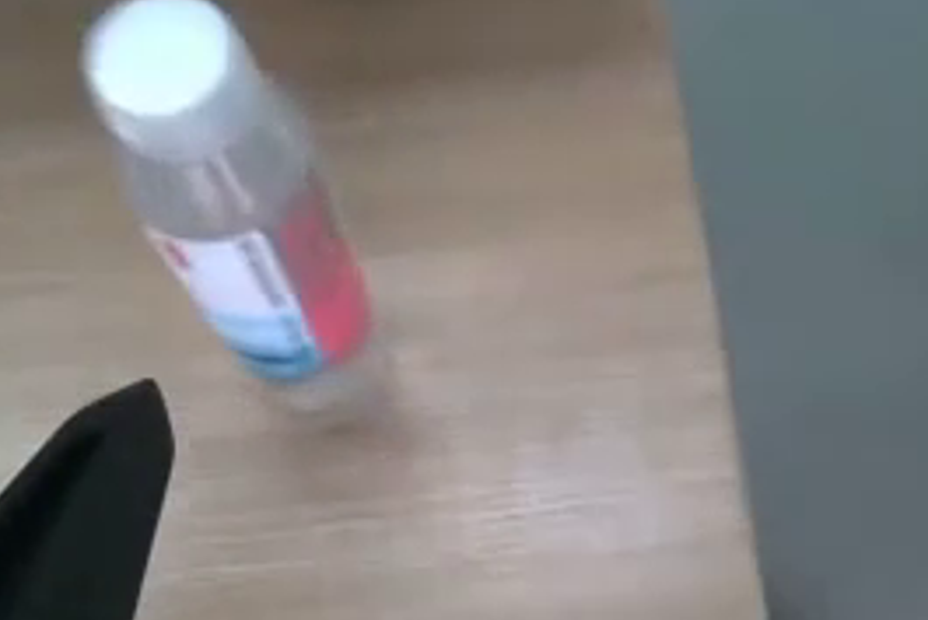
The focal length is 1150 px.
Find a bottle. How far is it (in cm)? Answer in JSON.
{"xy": [211, 127], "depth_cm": 29.0}
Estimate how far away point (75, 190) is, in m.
0.506
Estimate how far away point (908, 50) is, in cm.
140.9
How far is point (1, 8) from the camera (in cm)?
53.9
